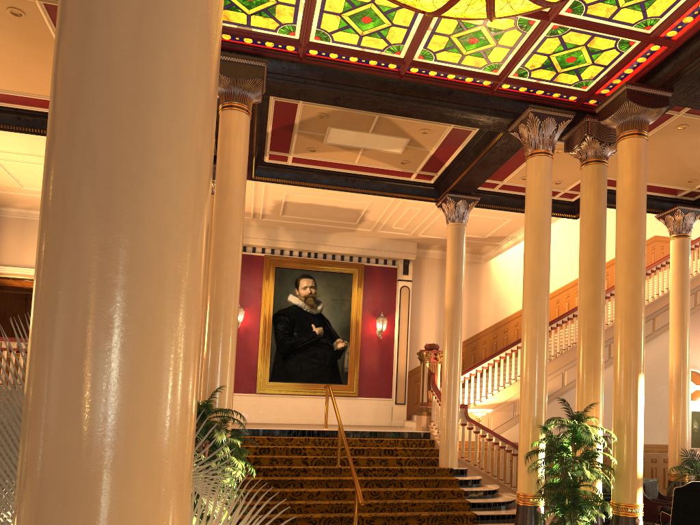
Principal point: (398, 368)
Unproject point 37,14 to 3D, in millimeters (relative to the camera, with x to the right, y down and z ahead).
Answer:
(-4046, -3933, 6596)

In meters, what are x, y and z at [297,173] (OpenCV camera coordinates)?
(-1.83, -3.48, 10.61)

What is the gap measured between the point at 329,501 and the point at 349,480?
0.61 m

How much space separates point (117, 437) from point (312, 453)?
373 inches

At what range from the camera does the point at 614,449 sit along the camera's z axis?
7.10 m

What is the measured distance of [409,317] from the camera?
1561cm

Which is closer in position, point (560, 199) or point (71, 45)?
point (71, 45)

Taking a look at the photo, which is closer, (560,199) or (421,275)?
(560,199)

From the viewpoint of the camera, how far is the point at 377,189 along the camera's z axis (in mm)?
10991

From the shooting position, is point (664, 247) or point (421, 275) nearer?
point (421, 275)

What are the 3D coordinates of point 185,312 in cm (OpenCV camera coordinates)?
(-46, -12, 130)

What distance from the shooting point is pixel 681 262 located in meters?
11.2

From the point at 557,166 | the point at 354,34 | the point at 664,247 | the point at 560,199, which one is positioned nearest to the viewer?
the point at 354,34

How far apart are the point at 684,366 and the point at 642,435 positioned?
4745 mm

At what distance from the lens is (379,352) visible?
1546 centimetres

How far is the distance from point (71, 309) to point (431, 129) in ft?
28.5

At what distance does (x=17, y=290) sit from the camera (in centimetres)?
1558

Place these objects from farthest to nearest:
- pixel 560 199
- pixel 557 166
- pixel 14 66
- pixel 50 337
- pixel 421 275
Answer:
pixel 421 275 → pixel 560 199 → pixel 557 166 → pixel 14 66 → pixel 50 337

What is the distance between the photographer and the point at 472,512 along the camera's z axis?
9528 mm

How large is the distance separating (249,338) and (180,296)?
13750 mm

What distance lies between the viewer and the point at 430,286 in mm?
16166

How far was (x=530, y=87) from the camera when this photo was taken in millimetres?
7664

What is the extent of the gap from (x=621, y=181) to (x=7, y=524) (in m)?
7.29
